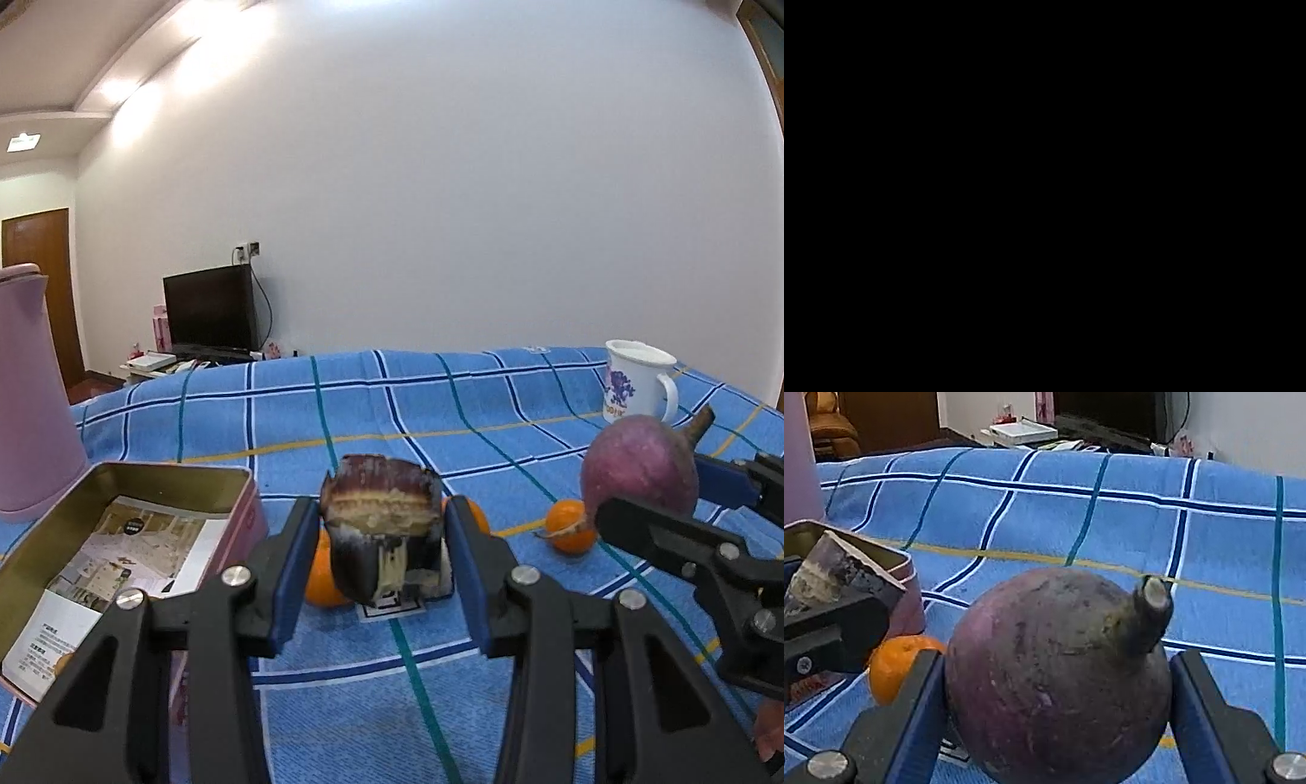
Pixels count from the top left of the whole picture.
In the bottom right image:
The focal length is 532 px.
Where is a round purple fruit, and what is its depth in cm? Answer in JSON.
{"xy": [1057, 689], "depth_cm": 9.3}
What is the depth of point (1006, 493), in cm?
47.5
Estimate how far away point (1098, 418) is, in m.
2.173
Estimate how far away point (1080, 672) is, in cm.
9.3
